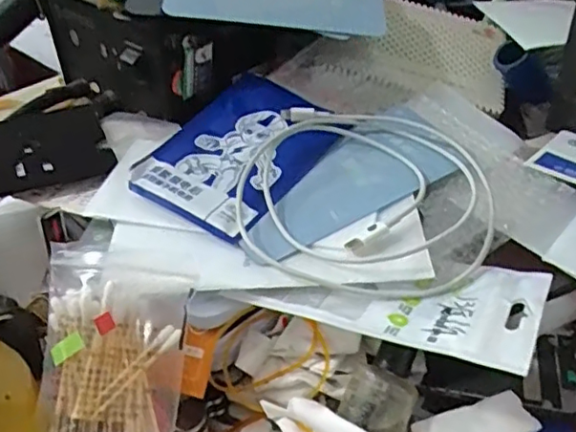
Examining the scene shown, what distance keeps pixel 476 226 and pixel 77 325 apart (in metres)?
0.211

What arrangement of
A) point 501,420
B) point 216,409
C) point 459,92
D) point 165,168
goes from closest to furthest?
1. point 501,420
2. point 216,409
3. point 165,168
4. point 459,92

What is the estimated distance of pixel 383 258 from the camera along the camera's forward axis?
0.995 feet

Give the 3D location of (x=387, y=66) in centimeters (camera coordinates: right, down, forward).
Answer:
(7.2, -10.9, 43.3)

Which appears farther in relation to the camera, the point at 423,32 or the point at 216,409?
the point at 423,32

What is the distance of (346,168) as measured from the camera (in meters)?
0.366

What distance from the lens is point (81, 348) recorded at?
0.276 meters

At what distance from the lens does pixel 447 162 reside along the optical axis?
36.6 cm

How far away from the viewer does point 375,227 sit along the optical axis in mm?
314

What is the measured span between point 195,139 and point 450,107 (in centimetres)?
18.0

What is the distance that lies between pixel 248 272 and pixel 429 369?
105 mm

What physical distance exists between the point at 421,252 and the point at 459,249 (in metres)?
0.032

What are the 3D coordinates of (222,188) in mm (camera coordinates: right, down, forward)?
(-39, -16, 347)

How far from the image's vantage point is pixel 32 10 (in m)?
0.624

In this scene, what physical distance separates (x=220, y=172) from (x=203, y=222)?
0.146 ft

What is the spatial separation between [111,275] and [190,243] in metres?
0.049

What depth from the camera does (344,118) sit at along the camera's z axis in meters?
0.401

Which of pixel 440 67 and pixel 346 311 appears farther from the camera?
pixel 440 67

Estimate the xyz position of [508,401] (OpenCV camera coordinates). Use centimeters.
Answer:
(10.7, 9.0, 28.7)

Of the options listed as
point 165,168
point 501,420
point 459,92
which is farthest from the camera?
point 459,92

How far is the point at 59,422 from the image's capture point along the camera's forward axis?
274 millimetres

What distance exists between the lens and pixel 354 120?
15.93 inches
